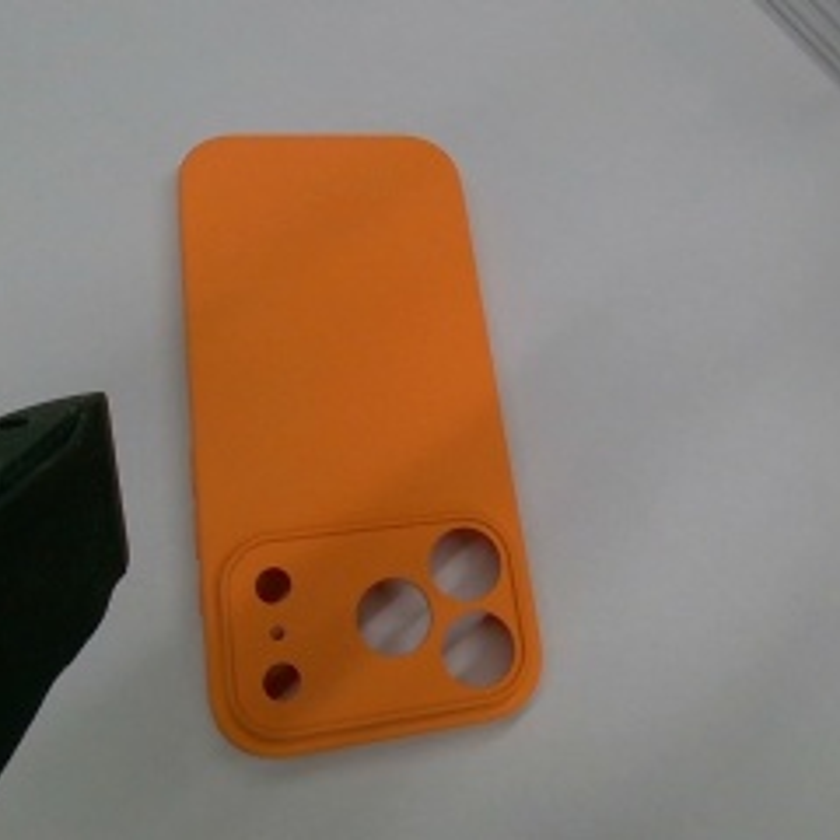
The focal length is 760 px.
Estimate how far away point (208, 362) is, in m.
0.18
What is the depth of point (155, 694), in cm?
16.8
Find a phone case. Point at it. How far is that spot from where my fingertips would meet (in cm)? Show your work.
Where the fingertips would meet: pixel (509, 434), depth ≈ 11.2 cm
Phone case: pixel (348, 421), depth ≈ 18.3 cm
Ahead = object depth - fingertip depth = 18.3 - 11.2 = 7.1 cm
Right of the fingertips ≈ -3.2 cm
Down from the fingertips ≈ -0.2 cm
Distance = sqrt(ahead^2 + right^2 + down^2) = sqrt(7.1^2 + (-3.2)^2 + (-0.2)^2) = 7.8 cm
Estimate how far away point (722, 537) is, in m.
0.21
